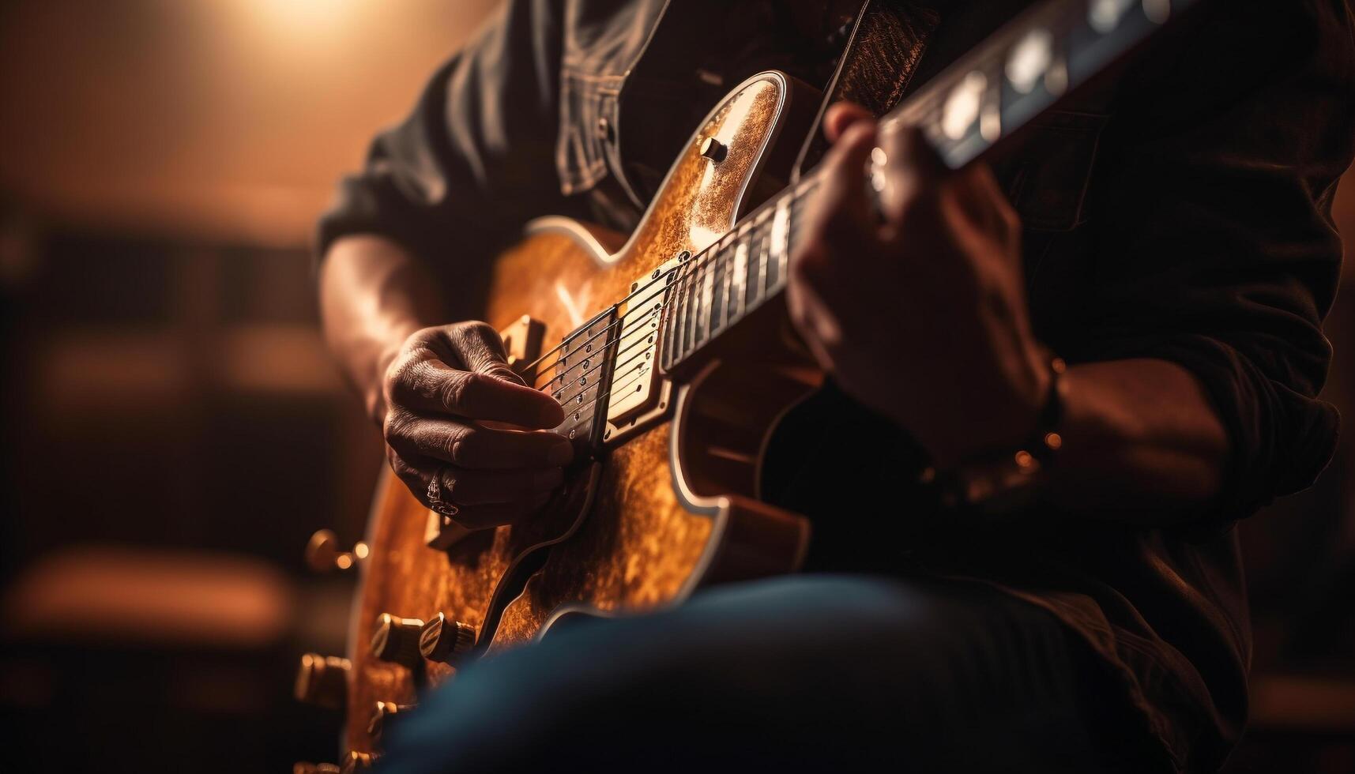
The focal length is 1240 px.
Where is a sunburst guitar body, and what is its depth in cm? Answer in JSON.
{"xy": [617, 419], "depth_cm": 61.4}
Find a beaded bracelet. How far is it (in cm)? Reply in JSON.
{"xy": [1007, 467], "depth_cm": 47.5}
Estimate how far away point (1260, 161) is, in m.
0.597
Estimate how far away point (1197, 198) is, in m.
0.604
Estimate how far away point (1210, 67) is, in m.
0.612
